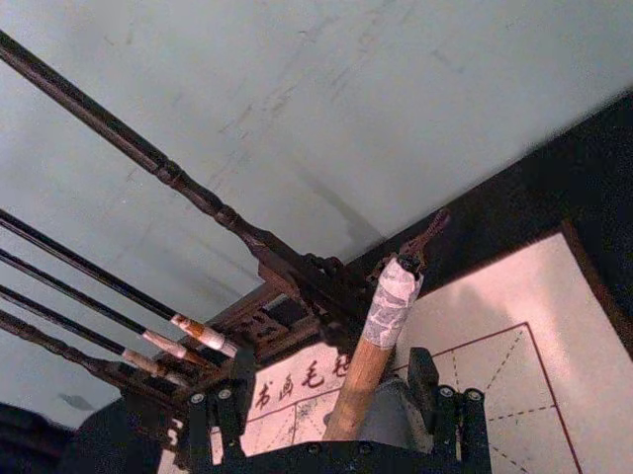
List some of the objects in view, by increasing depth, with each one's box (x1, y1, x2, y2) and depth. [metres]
- hanging calligraphy brush: [323, 209, 450, 440], 0.134 m
- white calligraphy felt mat: [241, 234, 633, 473], 0.228 m
- hanging calligraphy brush: [0, 209, 237, 357], 0.300 m

